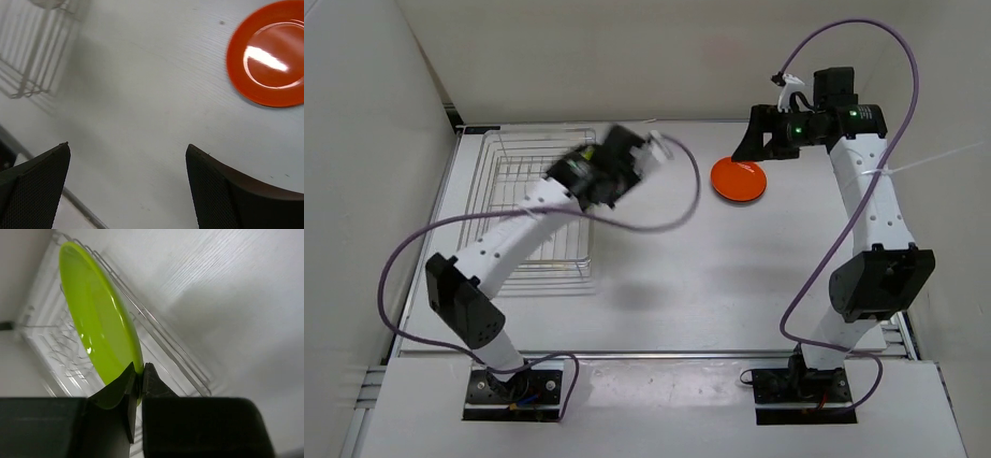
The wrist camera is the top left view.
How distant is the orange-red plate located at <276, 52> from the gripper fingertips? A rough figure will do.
31 cm.

